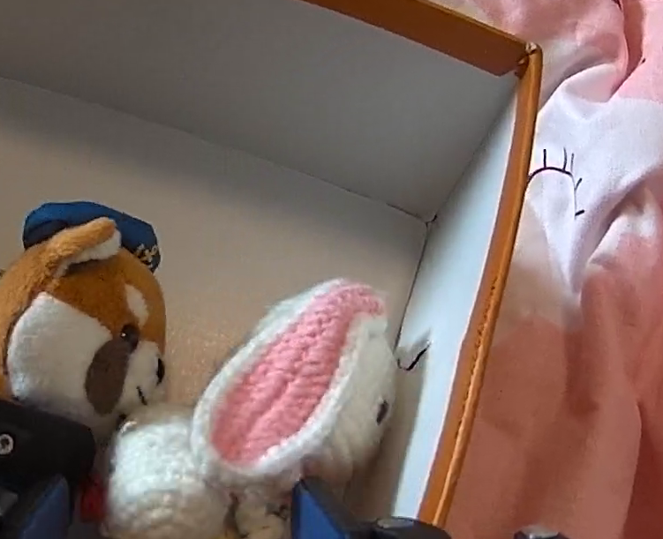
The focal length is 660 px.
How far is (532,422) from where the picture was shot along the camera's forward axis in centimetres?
24.7

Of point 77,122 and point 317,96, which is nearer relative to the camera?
point 317,96

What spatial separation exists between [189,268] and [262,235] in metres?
0.034

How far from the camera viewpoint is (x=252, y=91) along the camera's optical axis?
0.252 meters

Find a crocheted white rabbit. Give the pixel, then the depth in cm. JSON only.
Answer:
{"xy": [282, 375], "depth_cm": 17.0}

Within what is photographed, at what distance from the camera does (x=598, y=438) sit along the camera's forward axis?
0.722 ft

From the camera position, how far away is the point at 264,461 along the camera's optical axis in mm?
153

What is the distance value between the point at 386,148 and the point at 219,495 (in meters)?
0.156

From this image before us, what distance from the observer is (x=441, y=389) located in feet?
0.549

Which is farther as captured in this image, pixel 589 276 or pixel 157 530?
pixel 589 276

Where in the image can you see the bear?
[87,340]

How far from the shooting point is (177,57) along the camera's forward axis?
0.805ft

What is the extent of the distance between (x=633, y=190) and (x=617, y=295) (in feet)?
0.145

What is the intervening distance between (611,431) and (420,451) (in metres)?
0.101

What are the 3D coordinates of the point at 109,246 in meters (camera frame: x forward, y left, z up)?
(0.189, 0.066, 0.007)

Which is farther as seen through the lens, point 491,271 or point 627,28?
point 627,28

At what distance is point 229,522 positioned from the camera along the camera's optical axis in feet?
0.495

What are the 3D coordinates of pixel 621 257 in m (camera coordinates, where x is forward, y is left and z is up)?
(0.256, -0.121, 0.007)

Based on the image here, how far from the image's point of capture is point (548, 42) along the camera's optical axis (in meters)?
0.294
